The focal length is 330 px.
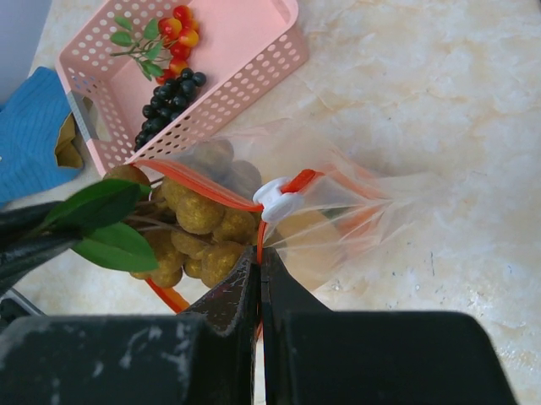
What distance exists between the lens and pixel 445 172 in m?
0.33

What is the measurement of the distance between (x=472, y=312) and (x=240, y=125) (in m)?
0.33

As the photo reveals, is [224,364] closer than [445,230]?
Yes

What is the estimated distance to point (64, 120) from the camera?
48.0 centimetres

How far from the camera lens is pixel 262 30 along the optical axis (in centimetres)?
42.0

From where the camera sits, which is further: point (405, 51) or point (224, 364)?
point (405, 51)

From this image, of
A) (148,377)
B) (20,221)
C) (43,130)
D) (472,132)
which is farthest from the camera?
(43,130)

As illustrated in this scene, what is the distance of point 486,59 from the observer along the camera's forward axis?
1.069ft

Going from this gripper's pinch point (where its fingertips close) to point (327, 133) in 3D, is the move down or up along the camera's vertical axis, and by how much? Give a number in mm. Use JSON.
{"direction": "up", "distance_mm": 103}

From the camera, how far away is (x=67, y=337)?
3.2 centimetres

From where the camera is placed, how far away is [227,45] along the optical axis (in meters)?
0.44

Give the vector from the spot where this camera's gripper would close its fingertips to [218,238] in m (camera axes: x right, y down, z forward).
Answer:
(-0.025, -0.002, 0.033)

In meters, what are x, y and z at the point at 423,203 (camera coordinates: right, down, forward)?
(0.157, -0.002, 0.339)

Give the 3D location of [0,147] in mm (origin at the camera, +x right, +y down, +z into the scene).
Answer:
(-444, -96, 539)

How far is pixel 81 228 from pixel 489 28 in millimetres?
399

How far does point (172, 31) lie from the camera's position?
431 millimetres

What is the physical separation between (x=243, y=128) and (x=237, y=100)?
4.1 centimetres

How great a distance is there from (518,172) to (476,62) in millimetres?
118

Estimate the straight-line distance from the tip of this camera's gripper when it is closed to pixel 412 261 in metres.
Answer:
0.25

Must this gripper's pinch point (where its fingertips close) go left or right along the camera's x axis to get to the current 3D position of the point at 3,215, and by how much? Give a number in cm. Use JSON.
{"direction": "left", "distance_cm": 9.8}

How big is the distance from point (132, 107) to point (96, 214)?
0.40m

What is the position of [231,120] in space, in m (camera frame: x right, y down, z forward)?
(-0.051, -0.110, 0.427)

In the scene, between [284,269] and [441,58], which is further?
[441,58]

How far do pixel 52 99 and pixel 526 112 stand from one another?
612 millimetres

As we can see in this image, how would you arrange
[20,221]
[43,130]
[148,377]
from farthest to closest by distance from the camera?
[43,130], [20,221], [148,377]

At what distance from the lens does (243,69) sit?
0.34m

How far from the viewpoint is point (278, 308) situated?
0.08 meters
